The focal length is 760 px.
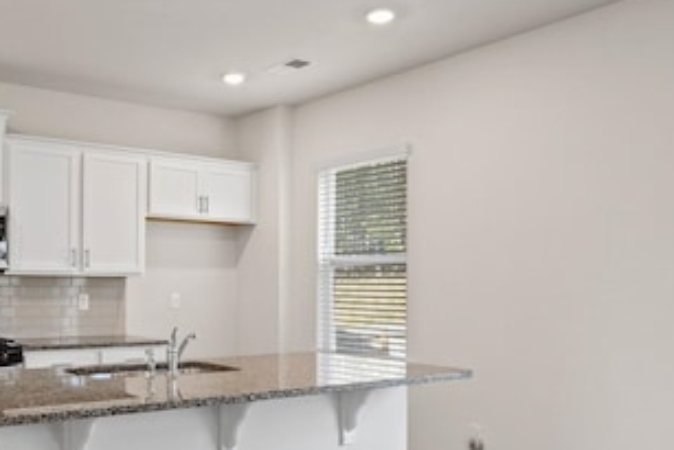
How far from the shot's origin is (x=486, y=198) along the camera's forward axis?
4.66 metres

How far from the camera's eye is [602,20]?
13.7ft

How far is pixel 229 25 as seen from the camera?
4231 mm

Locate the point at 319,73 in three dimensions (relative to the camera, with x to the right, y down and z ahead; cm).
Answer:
(-13, -100, 519)

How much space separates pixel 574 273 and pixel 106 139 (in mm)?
3426

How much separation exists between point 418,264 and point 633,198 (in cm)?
143

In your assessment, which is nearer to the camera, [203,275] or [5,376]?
[5,376]

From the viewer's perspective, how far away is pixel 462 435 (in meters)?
4.68

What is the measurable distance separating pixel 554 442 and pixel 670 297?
39.0 inches

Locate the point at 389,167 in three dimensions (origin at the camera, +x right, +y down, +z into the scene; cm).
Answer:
(34, -38, 531)

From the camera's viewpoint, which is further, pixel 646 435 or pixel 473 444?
pixel 473 444

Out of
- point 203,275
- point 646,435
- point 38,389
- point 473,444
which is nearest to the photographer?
point 38,389

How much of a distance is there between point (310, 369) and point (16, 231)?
2549mm

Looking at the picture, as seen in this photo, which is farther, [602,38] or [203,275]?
[203,275]

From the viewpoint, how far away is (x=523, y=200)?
176 inches

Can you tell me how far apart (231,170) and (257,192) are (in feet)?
0.95

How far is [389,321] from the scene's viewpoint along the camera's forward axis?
523 cm

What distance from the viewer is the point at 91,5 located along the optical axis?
12.6ft

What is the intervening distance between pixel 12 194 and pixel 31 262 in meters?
0.47

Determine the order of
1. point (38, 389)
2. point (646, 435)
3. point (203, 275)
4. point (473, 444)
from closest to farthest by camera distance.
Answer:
point (38, 389) < point (646, 435) < point (473, 444) < point (203, 275)

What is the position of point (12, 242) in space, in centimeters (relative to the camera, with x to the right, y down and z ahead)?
(-213, 11, 477)

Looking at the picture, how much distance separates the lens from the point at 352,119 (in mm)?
5527

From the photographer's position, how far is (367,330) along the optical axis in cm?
539
